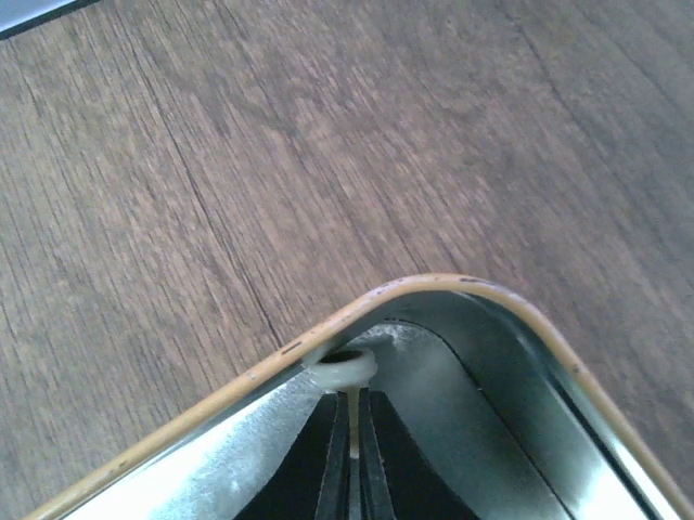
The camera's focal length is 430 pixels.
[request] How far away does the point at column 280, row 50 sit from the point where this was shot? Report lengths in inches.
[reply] 5.5 in
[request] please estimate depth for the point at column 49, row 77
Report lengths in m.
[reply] 0.132 m
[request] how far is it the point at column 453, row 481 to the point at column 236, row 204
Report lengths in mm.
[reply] 94 mm
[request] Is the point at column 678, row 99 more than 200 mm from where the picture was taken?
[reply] no
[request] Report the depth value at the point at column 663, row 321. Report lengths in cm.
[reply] 12.1 cm
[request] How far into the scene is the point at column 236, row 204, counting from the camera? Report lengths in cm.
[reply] 12.4 cm
